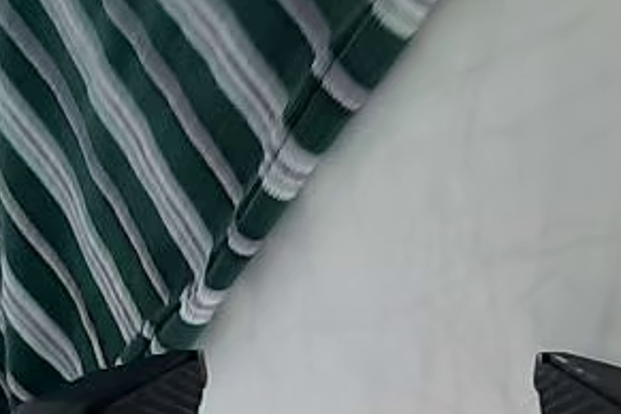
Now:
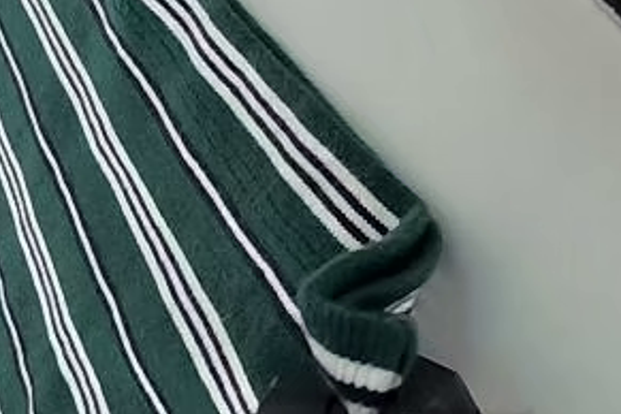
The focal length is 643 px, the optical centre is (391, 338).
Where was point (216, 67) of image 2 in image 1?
out of view
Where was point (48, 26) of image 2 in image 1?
out of view
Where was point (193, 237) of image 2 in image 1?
out of view
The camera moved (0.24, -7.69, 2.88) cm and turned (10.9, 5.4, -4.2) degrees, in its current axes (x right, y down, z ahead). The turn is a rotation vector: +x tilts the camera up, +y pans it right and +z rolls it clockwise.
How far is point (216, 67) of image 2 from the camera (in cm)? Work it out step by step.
Same point in image 1: out of view, so can't triangulate
Estimated depth ≈ 12.7 cm
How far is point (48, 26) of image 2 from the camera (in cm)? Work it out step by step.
Same point in image 1: out of view, so can't triangulate
Estimated depth ≈ 17.6 cm
